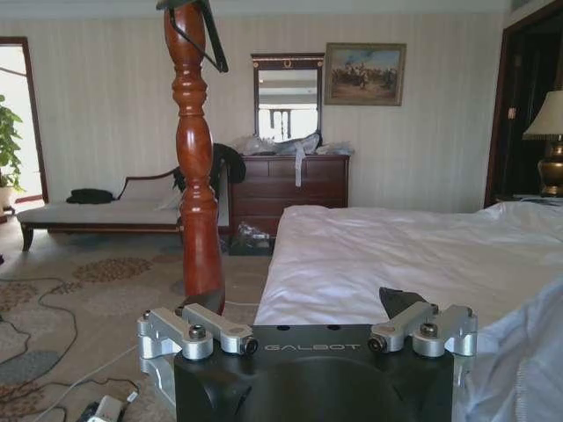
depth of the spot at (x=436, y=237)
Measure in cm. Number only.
132.4
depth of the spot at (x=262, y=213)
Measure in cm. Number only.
342.3
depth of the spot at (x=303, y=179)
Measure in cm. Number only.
334.7
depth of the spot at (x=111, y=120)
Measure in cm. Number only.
378.4
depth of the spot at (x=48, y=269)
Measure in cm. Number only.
276.8
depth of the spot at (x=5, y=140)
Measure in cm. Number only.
480.2
